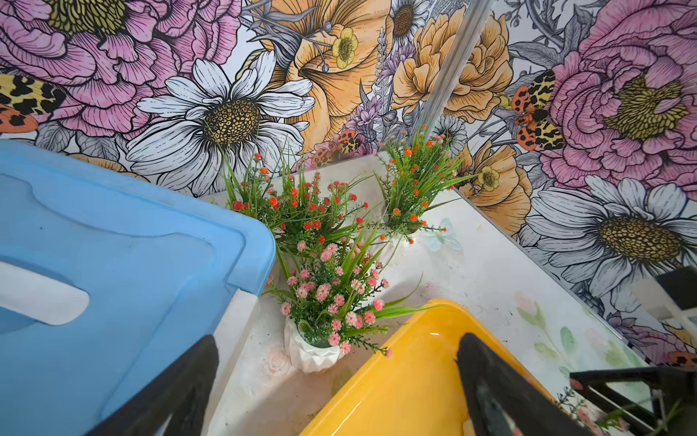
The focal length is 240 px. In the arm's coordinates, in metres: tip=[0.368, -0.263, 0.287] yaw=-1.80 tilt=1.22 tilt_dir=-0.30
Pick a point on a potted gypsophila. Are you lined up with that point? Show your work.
Potted gypsophila: pixel (419, 167)
Where the gripper would land if lowered vertically: (295, 419)
Gap right in the image ≈ 0.189 m
Gap up in the image ≈ 0.352 m
Image right, in the arm's axes = (cos(yaw), sin(yaw)) = (cos(-1.80), sin(-1.80)) = (-0.227, -0.974)
Image up, in the arm's axes = (-sin(yaw), cos(yaw)) = (0.974, -0.227)
Move = gap right * image right + gap up * image up = 0.189 * (-0.227, -0.974) + 0.352 * (0.974, -0.227) = (0.300, -0.264) m
Goal = tip + move = (0.368, -0.263) + (0.300, -0.264) = (0.668, -0.527) m
Length of the move = sqrt(0.300^2 + (-0.264)^2) = 0.400 m
Lined up (within 0.02 m)? 0.400 >= 0.02, so no
